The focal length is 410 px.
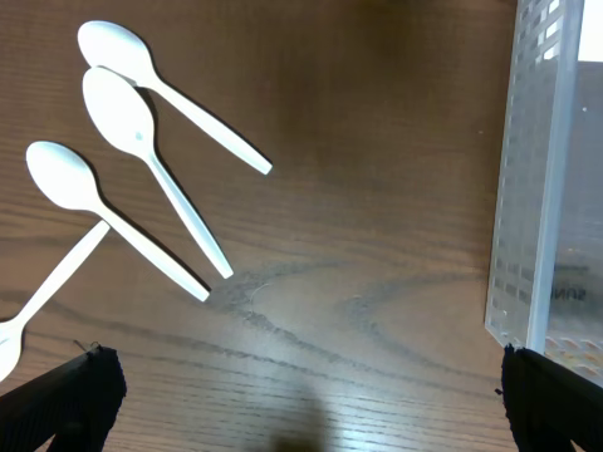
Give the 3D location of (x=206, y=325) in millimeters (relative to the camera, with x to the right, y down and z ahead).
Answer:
(-69, 72, 296)

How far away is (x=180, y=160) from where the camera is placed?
0.29 m

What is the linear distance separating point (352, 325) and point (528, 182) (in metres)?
0.15

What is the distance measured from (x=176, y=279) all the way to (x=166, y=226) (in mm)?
38

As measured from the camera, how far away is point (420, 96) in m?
0.28

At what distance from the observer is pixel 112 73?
0.932 feet

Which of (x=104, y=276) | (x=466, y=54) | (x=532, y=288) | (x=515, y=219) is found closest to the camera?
(x=532, y=288)

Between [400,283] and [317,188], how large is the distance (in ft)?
0.29

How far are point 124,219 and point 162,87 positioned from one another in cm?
9.7

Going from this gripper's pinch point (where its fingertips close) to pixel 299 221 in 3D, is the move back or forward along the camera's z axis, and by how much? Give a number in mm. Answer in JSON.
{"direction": "forward", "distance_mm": 193}

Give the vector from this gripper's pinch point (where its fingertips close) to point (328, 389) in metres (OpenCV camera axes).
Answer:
(0.019, 0.085, 0.199)

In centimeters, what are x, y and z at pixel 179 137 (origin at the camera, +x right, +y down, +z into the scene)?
(-8.6, -6.2, 28.9)

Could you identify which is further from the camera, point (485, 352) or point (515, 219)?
point (485, 352)

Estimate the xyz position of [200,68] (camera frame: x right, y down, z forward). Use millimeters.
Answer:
(-71, -110, 286)

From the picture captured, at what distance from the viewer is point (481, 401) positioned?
28.9 centimetres

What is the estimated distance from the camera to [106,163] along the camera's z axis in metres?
0.29

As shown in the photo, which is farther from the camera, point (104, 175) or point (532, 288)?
point (104, 175)

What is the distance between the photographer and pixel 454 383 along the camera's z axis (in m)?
0.29

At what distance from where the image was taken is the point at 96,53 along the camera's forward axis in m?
0.29

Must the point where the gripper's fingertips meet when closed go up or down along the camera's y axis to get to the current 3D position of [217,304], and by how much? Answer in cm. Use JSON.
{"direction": "down", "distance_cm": 2.3}

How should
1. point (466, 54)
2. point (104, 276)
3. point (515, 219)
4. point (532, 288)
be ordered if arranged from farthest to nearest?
point (104, 276) → point (466, 54) → point (515, 219) → point (532, 288)

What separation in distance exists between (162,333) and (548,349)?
265mm

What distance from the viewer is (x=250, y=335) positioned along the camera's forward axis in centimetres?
29.5

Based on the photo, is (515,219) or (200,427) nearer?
(515,219)

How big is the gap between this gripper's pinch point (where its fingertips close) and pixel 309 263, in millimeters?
195

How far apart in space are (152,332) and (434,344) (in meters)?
0.20

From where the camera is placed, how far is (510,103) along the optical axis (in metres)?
0.27
